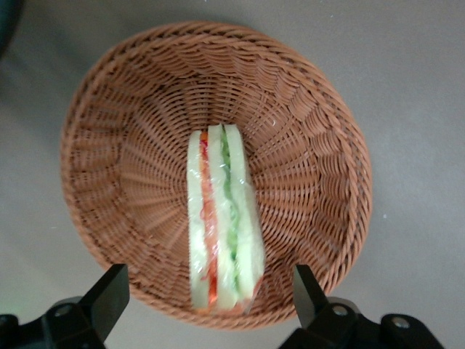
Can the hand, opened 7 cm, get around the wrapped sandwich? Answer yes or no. yes
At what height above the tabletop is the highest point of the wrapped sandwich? 12.3 cm
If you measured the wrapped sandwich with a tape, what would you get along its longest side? 15.1 cm
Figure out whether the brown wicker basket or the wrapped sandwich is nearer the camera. the wrapped sandwich
